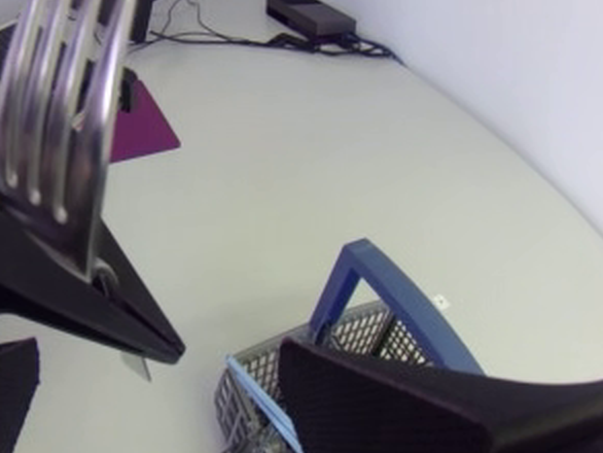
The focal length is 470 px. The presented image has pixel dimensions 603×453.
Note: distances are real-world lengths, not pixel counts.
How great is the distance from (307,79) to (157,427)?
2.312 ft

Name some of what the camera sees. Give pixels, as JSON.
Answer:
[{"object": "fork", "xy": [56, 87]}]

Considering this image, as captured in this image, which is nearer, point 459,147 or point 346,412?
point 346,412

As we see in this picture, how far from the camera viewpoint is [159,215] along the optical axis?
557mm

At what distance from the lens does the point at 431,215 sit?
0.626m

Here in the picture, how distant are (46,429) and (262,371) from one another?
0.673 feet

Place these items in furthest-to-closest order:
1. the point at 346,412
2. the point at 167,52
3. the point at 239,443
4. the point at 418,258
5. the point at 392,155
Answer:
the point at 167,52
the point at 392,155
the point at 418,258
the point at 239,443
the point at 346,412

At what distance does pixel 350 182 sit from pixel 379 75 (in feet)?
1.282

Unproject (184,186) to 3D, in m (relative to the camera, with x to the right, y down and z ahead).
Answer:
(-0.154, -0.054, 0.604)

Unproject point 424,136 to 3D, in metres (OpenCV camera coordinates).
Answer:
(0.217, -0.149, 0.776)

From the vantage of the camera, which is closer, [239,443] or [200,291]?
[239,443]

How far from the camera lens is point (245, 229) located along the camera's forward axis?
55.9 centimetres

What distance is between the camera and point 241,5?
121.7 centimetres

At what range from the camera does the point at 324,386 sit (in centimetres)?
8.9

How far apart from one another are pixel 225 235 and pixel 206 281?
0.239ft

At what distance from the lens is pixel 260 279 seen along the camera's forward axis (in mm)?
507

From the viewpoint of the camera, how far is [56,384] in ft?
1.223

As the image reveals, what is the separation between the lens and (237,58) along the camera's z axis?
3.022 ft
